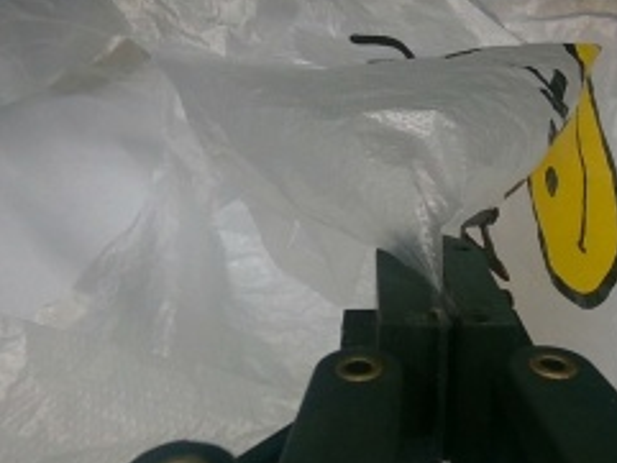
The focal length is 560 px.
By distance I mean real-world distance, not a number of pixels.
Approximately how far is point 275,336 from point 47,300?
11.6cm

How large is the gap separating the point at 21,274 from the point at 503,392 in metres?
0.287

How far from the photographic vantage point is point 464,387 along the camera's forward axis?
0.251ft

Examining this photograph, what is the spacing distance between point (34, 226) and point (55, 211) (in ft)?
0.043

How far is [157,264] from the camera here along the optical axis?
0.294m

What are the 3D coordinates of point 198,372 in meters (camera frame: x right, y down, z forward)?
(-0.050, 0.065, 0.261)

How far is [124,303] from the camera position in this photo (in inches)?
11.19

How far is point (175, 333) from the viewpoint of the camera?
27.2cm

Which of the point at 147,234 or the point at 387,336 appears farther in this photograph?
the point at 147,234

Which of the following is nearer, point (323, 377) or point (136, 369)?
point (323, 377)

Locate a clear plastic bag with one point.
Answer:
(254, 106)

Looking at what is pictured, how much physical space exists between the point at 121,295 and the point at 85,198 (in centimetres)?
7.2

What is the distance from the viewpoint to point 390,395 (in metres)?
0.066

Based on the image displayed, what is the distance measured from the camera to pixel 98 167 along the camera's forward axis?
339 mm

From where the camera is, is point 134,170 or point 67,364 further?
point 134,170

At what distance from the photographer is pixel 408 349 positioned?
0.079 meters

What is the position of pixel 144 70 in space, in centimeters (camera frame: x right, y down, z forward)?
(-10.6, -10.6, 38.5)

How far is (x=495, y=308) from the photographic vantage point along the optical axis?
3.15 inches
